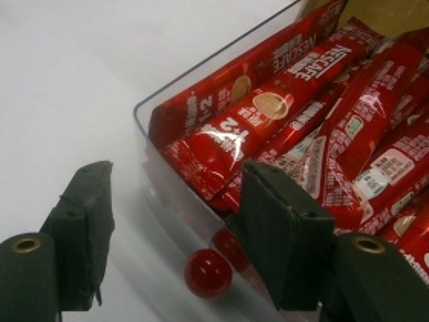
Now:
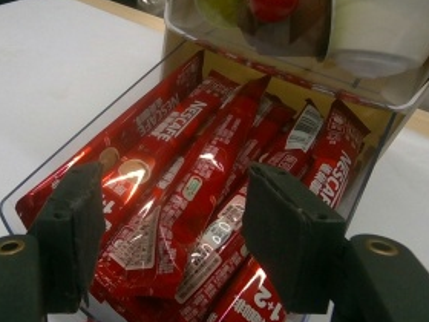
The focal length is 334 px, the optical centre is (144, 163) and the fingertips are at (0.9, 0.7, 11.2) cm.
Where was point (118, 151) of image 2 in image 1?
[251, 82]
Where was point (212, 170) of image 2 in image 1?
[372, 114]
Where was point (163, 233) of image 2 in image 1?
[331, 164]
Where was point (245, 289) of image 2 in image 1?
[412, 245]
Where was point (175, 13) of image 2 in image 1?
out of view
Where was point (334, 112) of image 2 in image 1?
out of view
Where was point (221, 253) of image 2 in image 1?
[373, 205]
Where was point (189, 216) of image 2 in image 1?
[347, 157]
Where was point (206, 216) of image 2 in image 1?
[363, 161]
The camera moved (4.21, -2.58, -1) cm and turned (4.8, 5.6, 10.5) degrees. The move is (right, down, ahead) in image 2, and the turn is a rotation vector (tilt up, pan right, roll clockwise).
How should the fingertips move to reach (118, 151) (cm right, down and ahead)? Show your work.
Same point in image 1: (251, 82)
Lens distortion: small
With the camera's turn undone = (251, 82) rotated by (-4.8, -5.6, -10.5) degrees = (201, 98)
Shift in x = 201 - 118 = 83 px
Pixels from centre = 201 - 144 = 57 px
Depth = (focal length × move right - pixels from centre × move ahead) / shift = (334 × 4.21 - 57 × (-1)) / 83 = (1406.14 - (-57)) / 83 = 1463.14 / 83 = 17.6 cm
Right of the camera = (x - centre x) × depth / focal length = (118 - 144) × 17.6 / 334 = -1.4 cm
Down from the camera = (y - centre y) × depth / focal length = (151 - 163) × 17.6 / 334 = -0.6 cm
Offset = (right, down, depth) - fingertips = (-1.4, -0.6, 17.6) - (0.9, 0.7, 11.2) = (-2.3, -1.3, 6.4) cm
If I closed now, would that point be between the fingertips? no
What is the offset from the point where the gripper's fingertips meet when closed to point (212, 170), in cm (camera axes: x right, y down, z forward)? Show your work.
Same point in image 1: (372, 114)
Lens distortion: small
With the camera's turn undone = (372, 114) rotated by (-4.8, -5.6, -10.5) degrees = (315, 109)
Shift in x = 315 - 212 = 103 px
Pixels from centre = 315 - 144 = 171 px
Depth = (focal length × move right - pixels from centre × move ahead) / shift = (334 × 4.21 - 171 × (-1)) / 103 = (1406.14 - (-171)) / 103 = 1577.14 / 103 = 15.3 cm
Right of the camera = (x - centre x) × depth / focal length = (212 - 144) × 15.3 / 334 = 3.1 cm
Down from the camera = (y - centre y) × depth / focal length = (170 - 163) × 15.3 / 334 = 0.3 cm
Offset = (right, down, depth) - fingertips = (3.1, 0.3, 15.3) - (0.9, 0.7, 11.2) = (2.2, -0.4, 4.1) cm
If I closed now, would that point be between the fingertips? no
